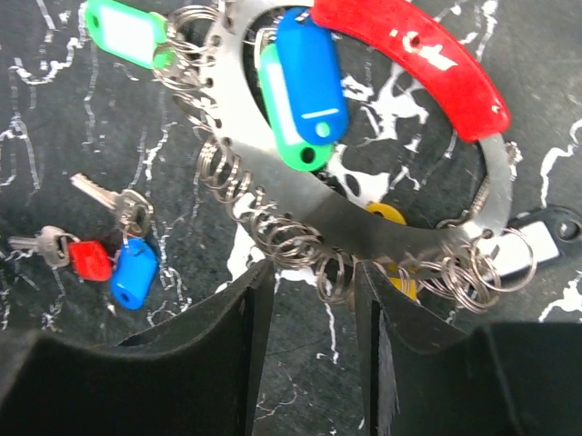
Input: Which direction, left or right as seen in the image, should the blue tag @ (x=304, y=40) be nudged to get it farther from the red grip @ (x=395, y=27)?
Output: Left.
Input: If someone pokes the right side of the red grip from the camera's perspective, does it slide closer or farther with respect to the green tag @ (x=306, y=156)?
Output: Closer.
Input: Viewing the camera frame through a mirror by mistake, on which side of the gripper would the red tag @ (x=92, y=263) seem to be, left or right?
Output: Right.
Input: Rotate the picture 270 degrees clockwise. Does the red tag @ (x=92, y=263) end up above or below the green tag @ (x=306, y=156)?
Output: Below.
Input: Assuming the red grip and the red tag @ (x=92, y=263) were identical in real size, which would cover fewer pixels, the red grip or the red tag @ (x=92, y=263)?
Output: The red tag.
